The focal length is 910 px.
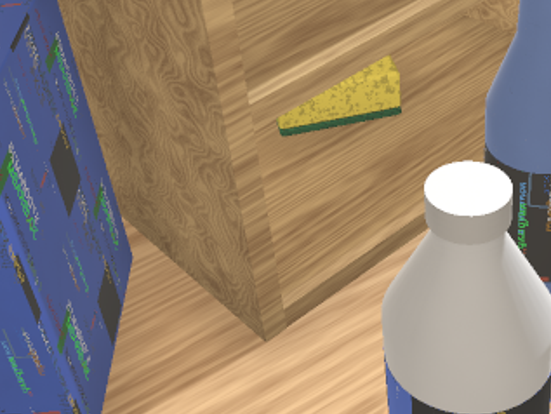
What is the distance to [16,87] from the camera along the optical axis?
42.3 centimetres

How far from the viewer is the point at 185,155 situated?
0.504m

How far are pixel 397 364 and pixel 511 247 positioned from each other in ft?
0.209

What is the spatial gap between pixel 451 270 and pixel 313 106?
0.351m

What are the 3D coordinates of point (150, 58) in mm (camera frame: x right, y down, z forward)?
(-66, -78, 476)

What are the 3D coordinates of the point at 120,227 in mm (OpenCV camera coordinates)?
(-100, 13, 590)

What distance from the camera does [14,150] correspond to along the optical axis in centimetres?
41.5

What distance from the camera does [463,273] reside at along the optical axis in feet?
1.060

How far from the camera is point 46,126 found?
1.510ft

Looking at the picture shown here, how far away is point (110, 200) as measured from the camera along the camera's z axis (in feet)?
1.871

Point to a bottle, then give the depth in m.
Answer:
(468, 380), 0.332 m

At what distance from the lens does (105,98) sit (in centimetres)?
56.1

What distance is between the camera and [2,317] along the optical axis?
425mm
